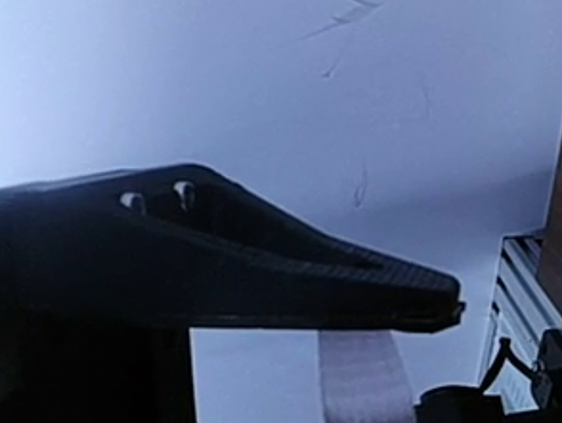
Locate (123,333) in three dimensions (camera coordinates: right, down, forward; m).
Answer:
(-0.037, 0.028, 0.148)

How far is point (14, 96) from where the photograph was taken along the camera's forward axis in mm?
499

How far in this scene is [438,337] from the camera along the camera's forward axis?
633 millimetres

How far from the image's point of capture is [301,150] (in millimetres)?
529

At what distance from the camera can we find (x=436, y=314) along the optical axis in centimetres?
11.2

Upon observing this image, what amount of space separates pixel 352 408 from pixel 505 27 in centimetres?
45.6

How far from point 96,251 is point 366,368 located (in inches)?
2.03

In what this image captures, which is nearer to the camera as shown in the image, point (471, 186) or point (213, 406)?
point (471, 186)

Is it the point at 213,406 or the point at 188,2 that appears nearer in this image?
the point at 188,2

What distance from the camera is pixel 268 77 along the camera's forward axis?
0.498 m

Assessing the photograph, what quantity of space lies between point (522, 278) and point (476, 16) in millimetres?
230

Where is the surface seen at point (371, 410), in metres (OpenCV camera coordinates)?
(0.011, 0.026, 0.081)

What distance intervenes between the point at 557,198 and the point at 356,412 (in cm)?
43.7

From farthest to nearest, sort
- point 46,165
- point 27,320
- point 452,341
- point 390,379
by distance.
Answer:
point 452,341 > point 46,165 > point 27,320 > point 390,379

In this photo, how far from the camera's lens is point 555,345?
45.4cm

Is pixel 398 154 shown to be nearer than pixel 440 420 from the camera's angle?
No

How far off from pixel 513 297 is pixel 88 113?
402mm

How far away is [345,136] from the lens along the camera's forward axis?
0.523 metres

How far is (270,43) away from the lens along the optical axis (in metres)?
0.485

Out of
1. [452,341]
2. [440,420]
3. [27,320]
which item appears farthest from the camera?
[452,341]

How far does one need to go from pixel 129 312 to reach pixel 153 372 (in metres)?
0.055

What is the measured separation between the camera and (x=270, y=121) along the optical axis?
20.34 inches

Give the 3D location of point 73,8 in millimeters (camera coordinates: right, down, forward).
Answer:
(-162, -153, 467)
